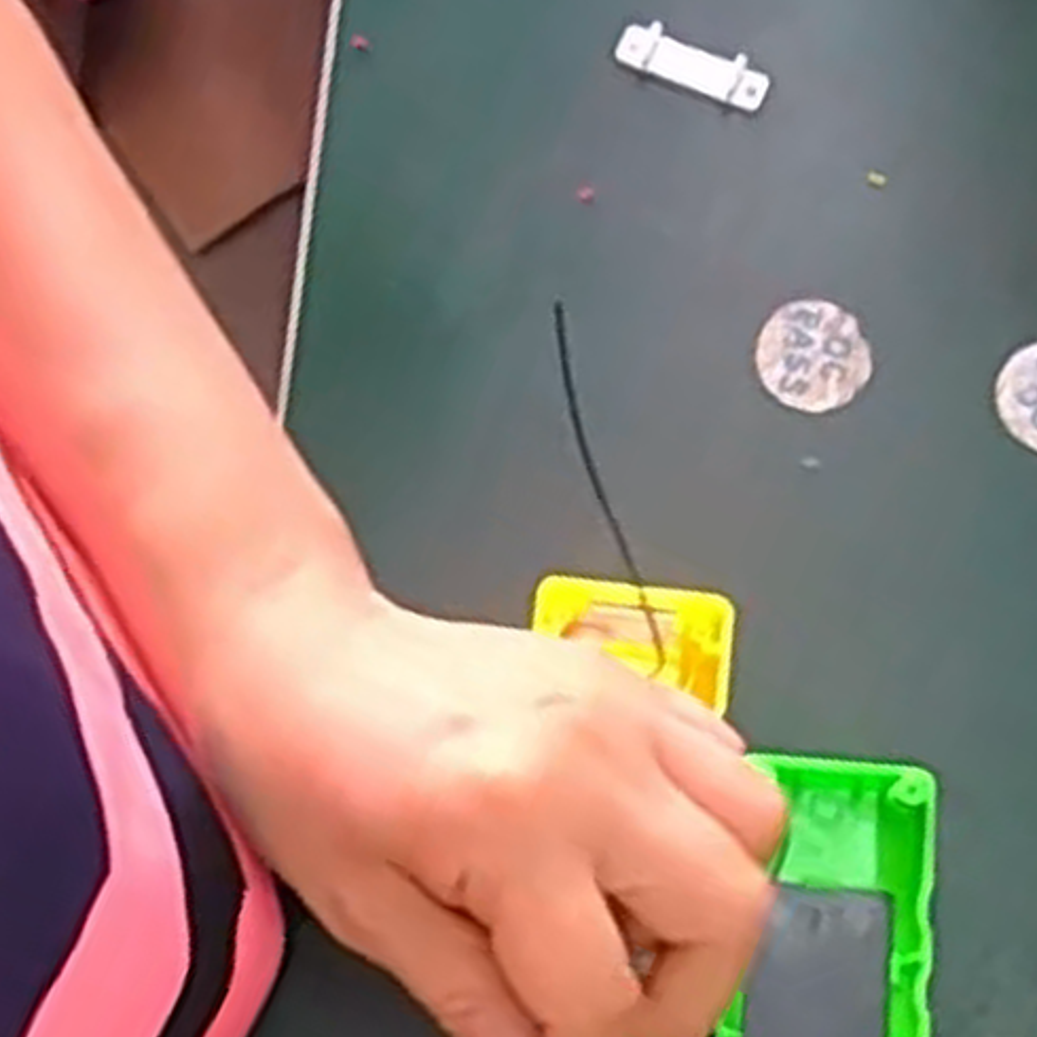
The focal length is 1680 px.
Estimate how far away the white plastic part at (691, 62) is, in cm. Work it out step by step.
Edge pixels: (619, 37), (768, 95)
Real size: about 3.9 cm
Apparent size = sqrt((768 - 619)^2 + (95 - 37)^2) = 160 px
Depth = focal length * real size / apparent size = 1680 * 3.9 / 160 = 41.0 cm
